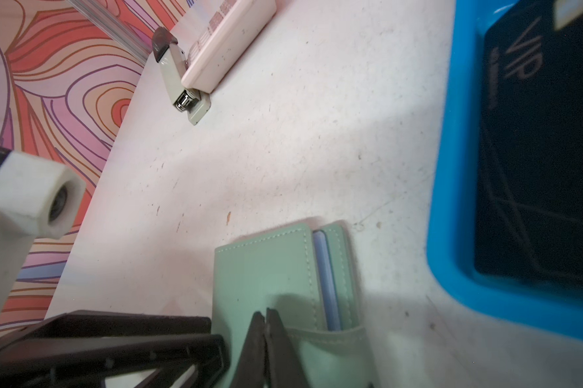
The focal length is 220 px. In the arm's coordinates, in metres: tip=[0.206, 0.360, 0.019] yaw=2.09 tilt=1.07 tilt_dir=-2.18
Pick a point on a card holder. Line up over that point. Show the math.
Card holder: at (265, 273)
Going straight down, the gripper lands at: (289, 320)
Gap right in the image ≈ -0.003 m
Gap up in the image ≈ 0.020 m
Image right, in the arm's axes = (cos(yaw), sin(yaw)) = (cos(2.09), sin(2.09)) = (-0.496, 0.868)
Image up, in the arm's axes = (-sin(yaw), cos(yaw)) = (-0.868, -0.496)
Move = gap right · image right + gap up · image up = -0.003 · (-0.496, 0.868) + 0.020 · (-0.868, -0.496) = (-0.016, -0.013) m
Goal = tip + move = (0.206, 0.360) + (-0.016, -0.013) = (0.190, 0.347) m
Distance to move = √((-0.016)² + (-0.013)²) = 0.021 m
Already lined up (within 0.02 m)? 0.021 ≥ 0.02, so no
